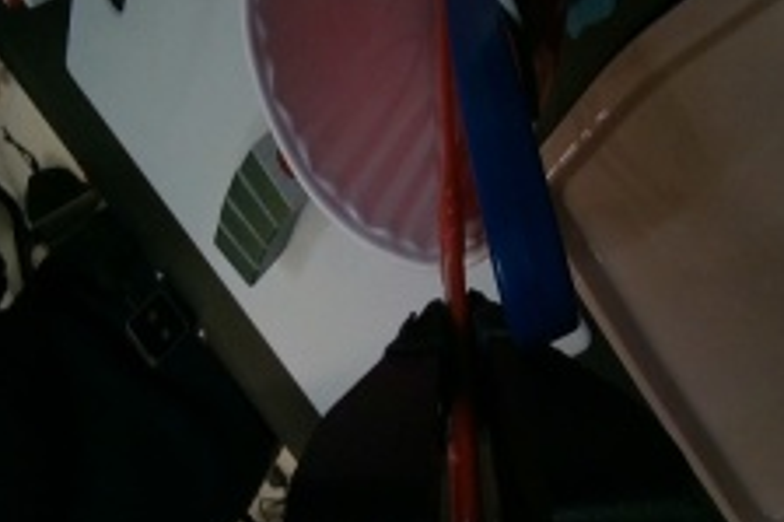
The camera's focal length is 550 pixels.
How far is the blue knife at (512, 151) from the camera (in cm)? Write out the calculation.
Actual size ≈ 1.3 cm
Endpoints: (471, 161), (535, 146)
Size in pixels = √((535 − 471)² + (161 − 146)²) = 66 px
Depth = focal length × actual size / size in pixels = 550 × 1.3 / 66 = 10.8 cm
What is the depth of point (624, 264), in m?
0.273
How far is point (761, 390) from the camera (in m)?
0.264
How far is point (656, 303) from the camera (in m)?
0.273
